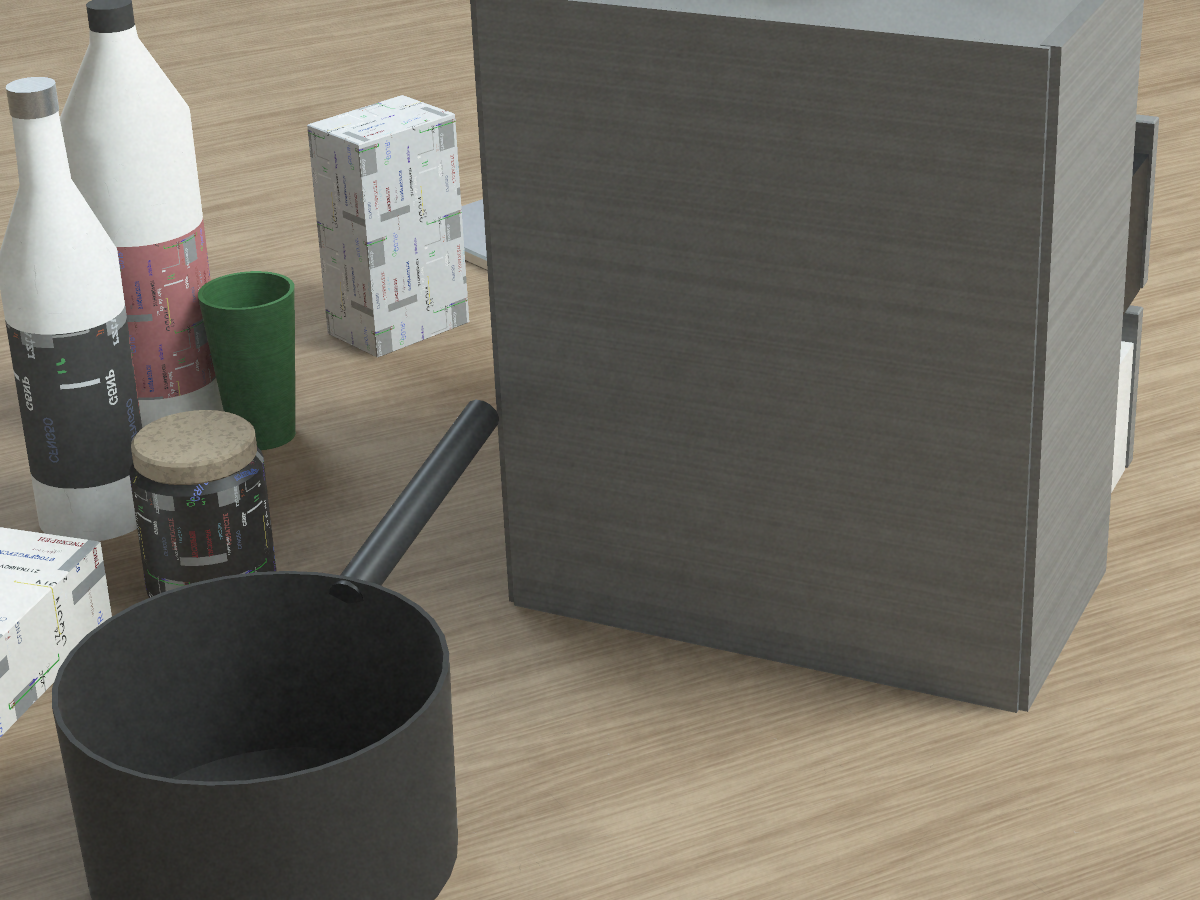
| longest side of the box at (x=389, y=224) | 0.2 m |
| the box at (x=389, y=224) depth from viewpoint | 1.8 m |
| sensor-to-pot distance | 1.3 m |
